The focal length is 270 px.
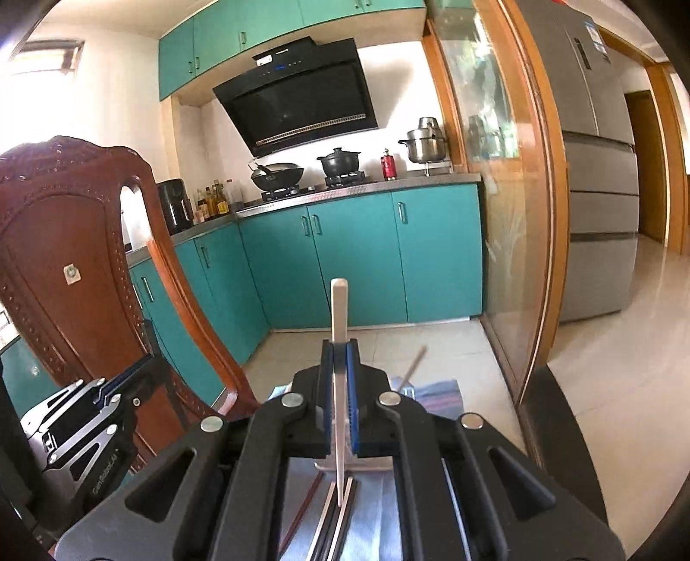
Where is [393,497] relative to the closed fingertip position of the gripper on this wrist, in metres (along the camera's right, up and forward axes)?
(0.072, -0.273, 0.152)

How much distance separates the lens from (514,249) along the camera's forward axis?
2.675 feet

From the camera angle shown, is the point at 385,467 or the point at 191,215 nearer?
the point at 385,467

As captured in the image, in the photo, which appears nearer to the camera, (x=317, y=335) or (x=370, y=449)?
(x=370, y=449)

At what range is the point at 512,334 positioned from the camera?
882mm

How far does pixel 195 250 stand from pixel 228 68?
4.050 ft

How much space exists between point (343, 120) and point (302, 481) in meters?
1.708

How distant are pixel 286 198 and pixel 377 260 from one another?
0.548 meters

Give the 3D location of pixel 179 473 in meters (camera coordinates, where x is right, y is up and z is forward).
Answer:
(-0.044, -0.053, 0.048)

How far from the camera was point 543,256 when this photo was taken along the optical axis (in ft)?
1.908

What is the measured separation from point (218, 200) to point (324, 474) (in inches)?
72.15

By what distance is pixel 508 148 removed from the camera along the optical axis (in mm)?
700

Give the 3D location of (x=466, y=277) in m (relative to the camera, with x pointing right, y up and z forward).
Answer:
(0.630, 0.016, 1.242)

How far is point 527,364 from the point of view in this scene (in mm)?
698

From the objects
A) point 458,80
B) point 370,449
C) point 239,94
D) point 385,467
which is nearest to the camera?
point 370,449

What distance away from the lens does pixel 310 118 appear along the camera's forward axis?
142.4cm

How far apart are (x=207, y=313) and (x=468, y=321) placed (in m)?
1.330

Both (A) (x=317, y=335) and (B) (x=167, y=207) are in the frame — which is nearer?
(B) (x=167, y=207)

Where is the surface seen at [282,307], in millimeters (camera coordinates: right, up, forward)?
(-343, -154, 1509)

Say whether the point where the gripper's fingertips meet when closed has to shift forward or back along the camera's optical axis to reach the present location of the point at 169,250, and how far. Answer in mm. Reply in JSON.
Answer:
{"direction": "forward", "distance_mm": 237}

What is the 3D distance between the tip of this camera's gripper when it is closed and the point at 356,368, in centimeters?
2.8

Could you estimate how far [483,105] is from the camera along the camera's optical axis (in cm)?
79.8

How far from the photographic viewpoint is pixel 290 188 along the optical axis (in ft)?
4.735

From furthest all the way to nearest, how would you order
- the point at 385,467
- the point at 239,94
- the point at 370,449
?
the point at 239,94 → the point at 385,467 → the point at 370,449

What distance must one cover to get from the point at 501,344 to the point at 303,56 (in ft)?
5.774

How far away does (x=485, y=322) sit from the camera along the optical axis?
1241 millimetres

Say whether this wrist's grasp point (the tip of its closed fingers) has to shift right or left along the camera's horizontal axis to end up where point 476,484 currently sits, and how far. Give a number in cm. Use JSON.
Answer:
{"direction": "right", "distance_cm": 3.2}
